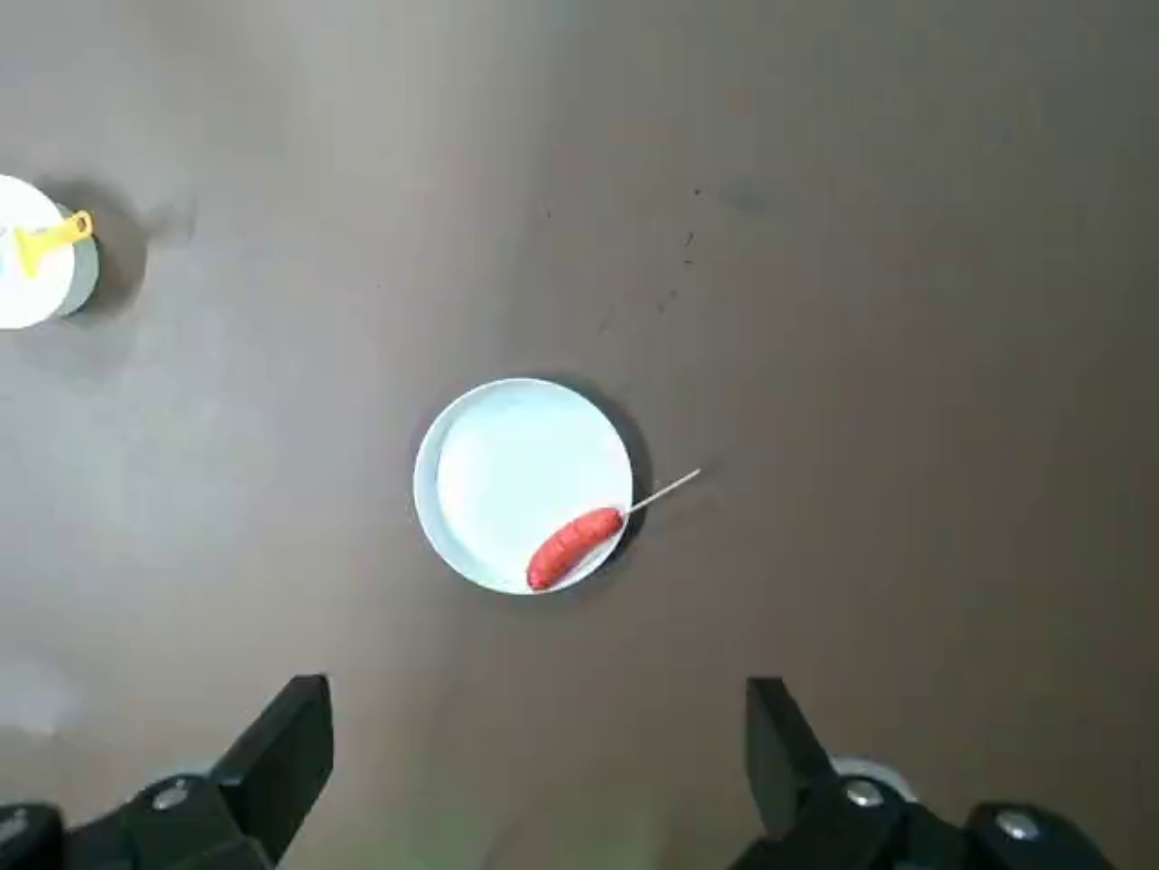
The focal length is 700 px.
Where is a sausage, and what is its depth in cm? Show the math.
Position in the image: (589, 530)
Edge pixels: (528, 581), (615, 507)
Size in pixels = sqrt((615 - 528)**2 + (581 - 507)**2) = 114 px
Actual size ~ 9.5 cm
Distance = focal length * actual size / size in pixels = 700 * 9.5 / 114 = 58.3 cm
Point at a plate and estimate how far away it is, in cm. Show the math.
Position in the image: (520, 454)
Edge pixels: (440, 554), (591, 403)
Size in pixels = sqrt((591 - 440)**2 + (554 - 403)**2) = 214 px
Actual size ~ 18.1 cm
Distance = focal length * actual size / size in pixels = 700 * 18.1 / 214 = 59.2 cm
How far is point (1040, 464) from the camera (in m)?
0.58
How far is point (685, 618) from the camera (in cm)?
60.9
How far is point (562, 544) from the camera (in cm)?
57.8
